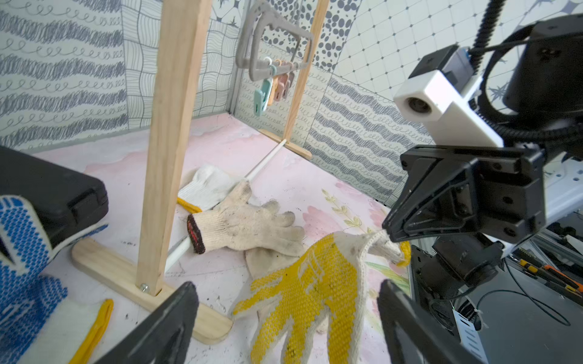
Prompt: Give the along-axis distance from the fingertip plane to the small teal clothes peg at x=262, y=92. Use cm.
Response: Estimated 26.0 cm.

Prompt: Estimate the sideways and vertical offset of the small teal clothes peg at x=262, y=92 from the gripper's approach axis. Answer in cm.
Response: Move the gripper 3.7 cm to the left and 5.6 cm up.

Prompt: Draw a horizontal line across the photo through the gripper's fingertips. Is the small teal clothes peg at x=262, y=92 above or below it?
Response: In the photo, the small teal clothes peg at x=262, y=92 is above the gripper's fingertips.

